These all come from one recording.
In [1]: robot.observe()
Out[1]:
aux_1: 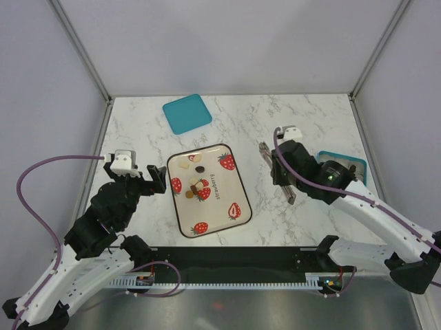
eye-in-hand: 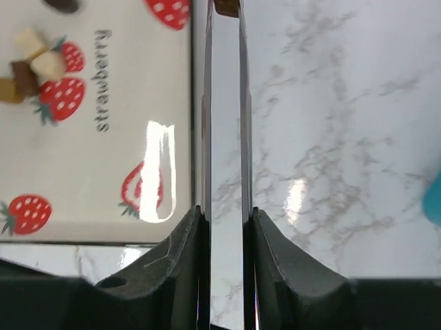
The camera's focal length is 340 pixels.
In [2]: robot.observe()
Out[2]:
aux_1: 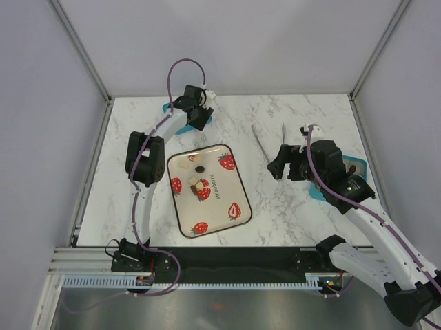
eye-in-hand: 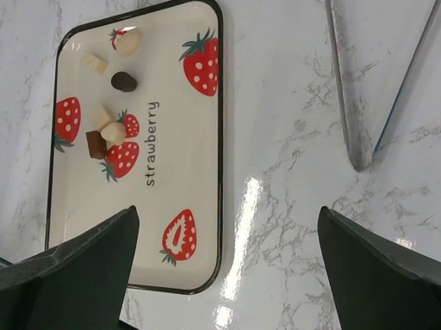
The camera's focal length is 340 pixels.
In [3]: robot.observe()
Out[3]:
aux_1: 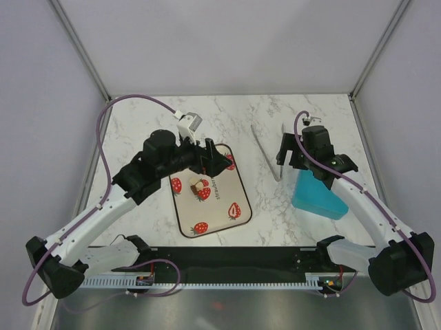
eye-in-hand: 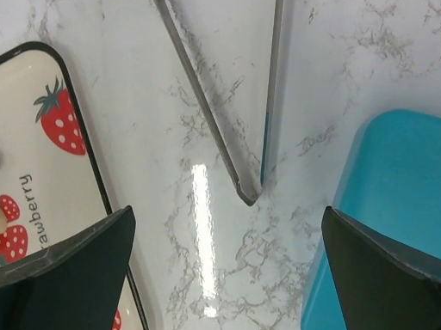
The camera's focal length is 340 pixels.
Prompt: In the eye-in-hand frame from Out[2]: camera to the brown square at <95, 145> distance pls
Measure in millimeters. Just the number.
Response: 442

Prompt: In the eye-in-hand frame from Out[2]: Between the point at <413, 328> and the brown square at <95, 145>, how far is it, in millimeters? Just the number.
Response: 428

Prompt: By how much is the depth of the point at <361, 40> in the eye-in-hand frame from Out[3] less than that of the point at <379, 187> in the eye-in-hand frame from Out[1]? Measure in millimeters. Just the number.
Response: 62

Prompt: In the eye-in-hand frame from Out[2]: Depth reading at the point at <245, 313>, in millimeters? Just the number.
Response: 357

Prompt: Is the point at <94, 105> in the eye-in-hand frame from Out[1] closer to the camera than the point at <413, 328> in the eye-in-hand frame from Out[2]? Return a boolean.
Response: False

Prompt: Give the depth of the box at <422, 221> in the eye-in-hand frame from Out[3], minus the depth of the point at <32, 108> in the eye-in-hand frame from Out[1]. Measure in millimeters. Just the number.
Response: -165

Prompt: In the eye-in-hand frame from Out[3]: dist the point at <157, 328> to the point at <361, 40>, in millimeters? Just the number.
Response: 334

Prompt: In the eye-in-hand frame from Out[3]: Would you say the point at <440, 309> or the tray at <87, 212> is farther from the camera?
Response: tray at <87, 212>

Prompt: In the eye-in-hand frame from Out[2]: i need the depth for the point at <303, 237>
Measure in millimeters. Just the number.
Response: 342

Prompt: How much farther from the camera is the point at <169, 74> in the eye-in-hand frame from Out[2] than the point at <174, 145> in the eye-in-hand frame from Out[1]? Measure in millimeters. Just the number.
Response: 72

